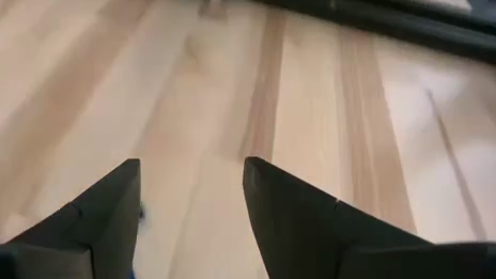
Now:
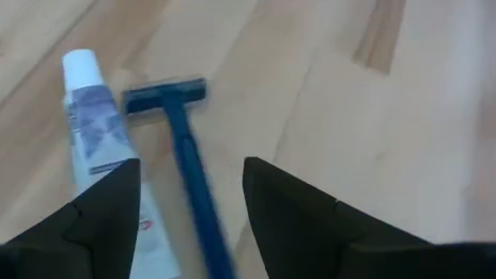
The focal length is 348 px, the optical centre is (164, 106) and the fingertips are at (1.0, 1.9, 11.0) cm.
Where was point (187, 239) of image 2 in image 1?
out of view
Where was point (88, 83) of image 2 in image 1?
out of view
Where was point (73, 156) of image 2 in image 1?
out of view
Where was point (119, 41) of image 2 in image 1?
[11, 188]
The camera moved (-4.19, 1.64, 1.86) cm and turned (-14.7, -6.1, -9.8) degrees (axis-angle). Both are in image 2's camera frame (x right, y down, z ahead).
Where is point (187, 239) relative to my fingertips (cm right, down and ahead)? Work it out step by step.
Same point in image 1: out of view, so can't triangulate
Depth by eye: about 14.1 cm
Right of the camera = (x - centre x) * depth / focal length = (187 - 164) * 14.1 / 348 = 0.9 cm
Down from the camera = (y - centre y) * depth / focal length = (239 - 106) * 14.1 / 348 = 5.4 cm
From the fingertips = (right, down, depth) - fingertips = (0.9, 5.4, 14.1) - (1.0, 1.9, 11.0) = (-0.1, 3.5, 3.1) cm
Between the fingers? no
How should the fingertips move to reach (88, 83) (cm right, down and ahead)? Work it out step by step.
Same point in image 1: out of view, so can't triangulate
Depth by eye: about 15.0 cm
Right of the camera = (x - centre x) * depth / focal length = (88 - 164) * 15.0 / 348 = -3.3 cm
Down from the camera = (y - centre y) * depth / focal length = (83 - 106) * 15.0 / 348 = -1.0 cm
From the fingertips = (right, down, depth) - fingertips = (-3.3, -1.0, 15.0) - (1.0, 1.9, 11.0) = (-4.3, -2.9, 4.0) cm
Between the fingers? no
